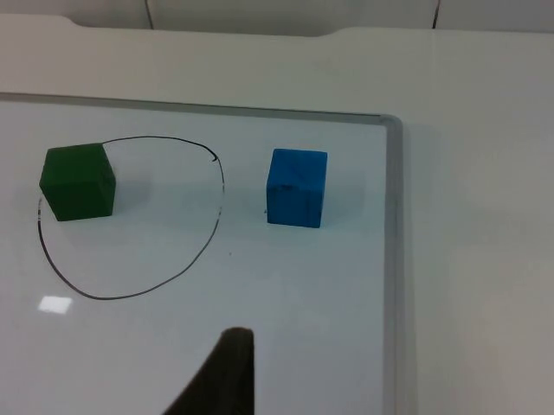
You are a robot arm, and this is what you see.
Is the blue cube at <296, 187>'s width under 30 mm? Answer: no
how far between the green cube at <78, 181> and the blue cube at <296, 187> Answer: 18.8 cm
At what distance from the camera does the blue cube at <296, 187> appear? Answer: 44.2 cm
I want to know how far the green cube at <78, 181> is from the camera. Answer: 45.7 cm
